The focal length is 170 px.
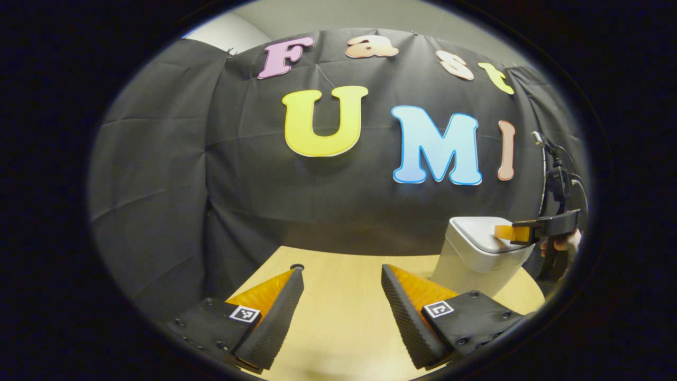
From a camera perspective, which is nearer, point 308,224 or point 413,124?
point 413,124

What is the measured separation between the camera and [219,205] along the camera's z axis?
0.715 metres

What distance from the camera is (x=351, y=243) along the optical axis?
672 mm

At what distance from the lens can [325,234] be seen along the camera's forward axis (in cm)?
68.1

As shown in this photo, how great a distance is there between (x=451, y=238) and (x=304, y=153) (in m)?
0.577

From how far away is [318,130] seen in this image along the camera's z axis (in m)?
0.605

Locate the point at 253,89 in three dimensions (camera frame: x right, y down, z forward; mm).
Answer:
(-412, -584, 598)

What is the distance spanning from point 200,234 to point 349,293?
79.0cm

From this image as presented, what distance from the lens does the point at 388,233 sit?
0.641 meters

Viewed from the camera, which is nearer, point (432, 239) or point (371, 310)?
point (371, 310)

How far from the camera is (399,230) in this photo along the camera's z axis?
0.635 meters

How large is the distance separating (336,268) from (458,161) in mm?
671

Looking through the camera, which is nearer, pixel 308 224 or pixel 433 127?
pixel 433 127

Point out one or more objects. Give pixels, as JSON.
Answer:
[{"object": "garbage bin", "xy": [478, 259]}]

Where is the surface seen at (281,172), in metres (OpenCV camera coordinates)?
(-0.223, -0.103, 0.646)

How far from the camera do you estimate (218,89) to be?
1.957 ft

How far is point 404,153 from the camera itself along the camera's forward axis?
1.864ft

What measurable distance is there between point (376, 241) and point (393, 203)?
0.187 meters
